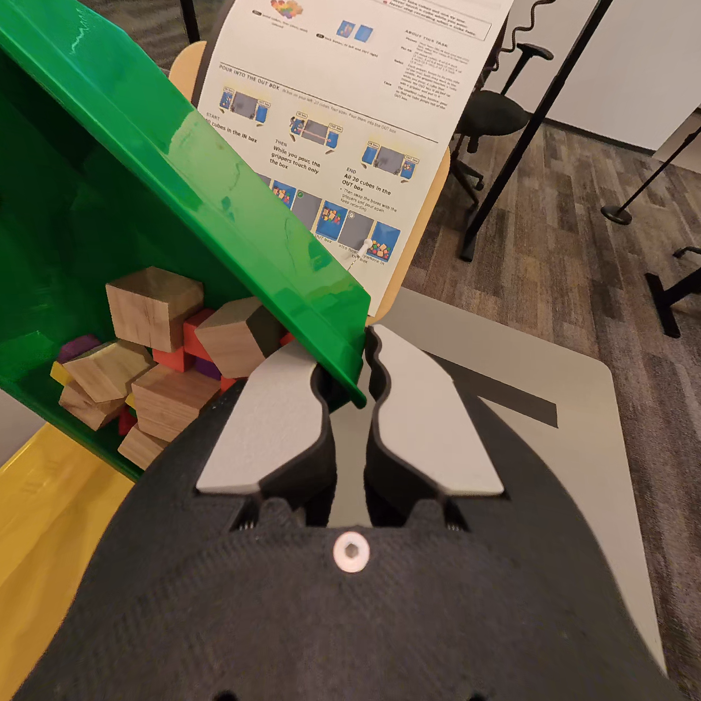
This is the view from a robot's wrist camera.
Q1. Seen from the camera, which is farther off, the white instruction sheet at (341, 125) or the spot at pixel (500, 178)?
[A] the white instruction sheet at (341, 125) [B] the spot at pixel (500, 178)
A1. B

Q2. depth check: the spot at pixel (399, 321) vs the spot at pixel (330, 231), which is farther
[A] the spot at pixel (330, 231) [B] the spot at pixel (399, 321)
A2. B

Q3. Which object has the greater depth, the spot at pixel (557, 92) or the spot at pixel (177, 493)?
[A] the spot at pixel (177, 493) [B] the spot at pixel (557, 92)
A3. B

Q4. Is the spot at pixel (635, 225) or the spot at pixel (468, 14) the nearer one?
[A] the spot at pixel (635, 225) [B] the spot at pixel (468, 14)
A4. B

